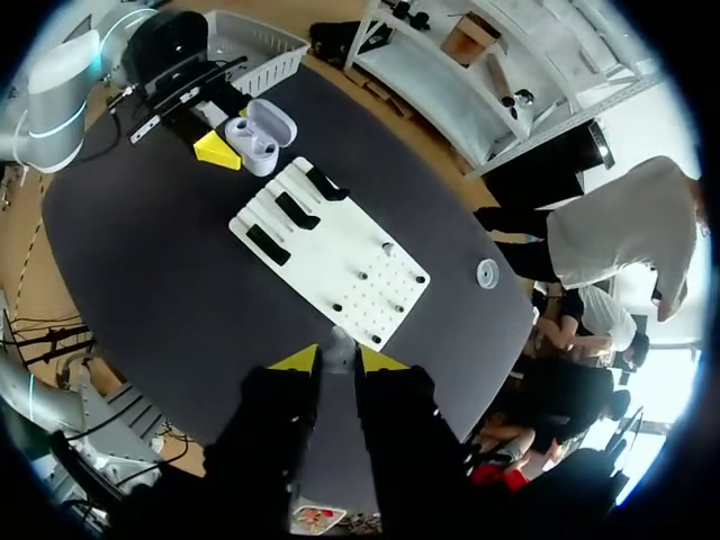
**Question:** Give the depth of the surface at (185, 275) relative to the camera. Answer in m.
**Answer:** 0.292 metres

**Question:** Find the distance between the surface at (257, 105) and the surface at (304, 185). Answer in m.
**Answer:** 0.205 metres

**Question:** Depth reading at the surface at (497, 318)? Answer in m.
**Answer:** 0.441 metres

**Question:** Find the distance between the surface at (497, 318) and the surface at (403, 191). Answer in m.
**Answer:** 0.346 metres

